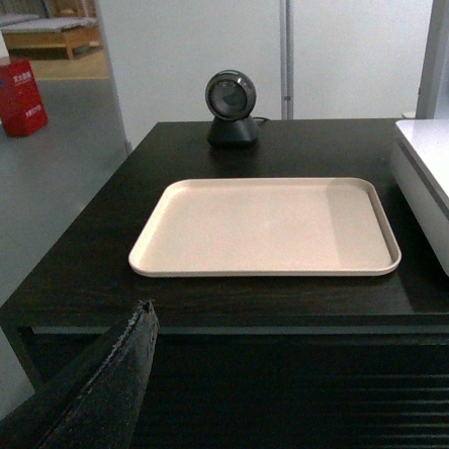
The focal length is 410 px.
Question: By how much should the gripper move forward to bring its tips level with the beige tray @ 295,226?
(A) 16.8 centimetres
(B) 171.6 centimetres
(C) 36.5 centimetres
(D) 79.1 centimetres
Answer: C

Question: I need to line up with the black-topped checkout @ 268,362. How far sideways?
Answer: 1.9 centimetres to the left

Question: How far must the end effector move forward until its tips are level with the black-topped checkout @ 268,362?
(A) 5.3 centimetres
(B) 19.9 centimetres
(C) 10.3 centimetres
Answer: B

Question: Please report the up or down distance, in the wrist camera image, between the gripper's pointing line and the black-topped checkout @ 268,362.
(A) 26.2 centimetres down
(B) 26.2 centimetres up
Answer: A

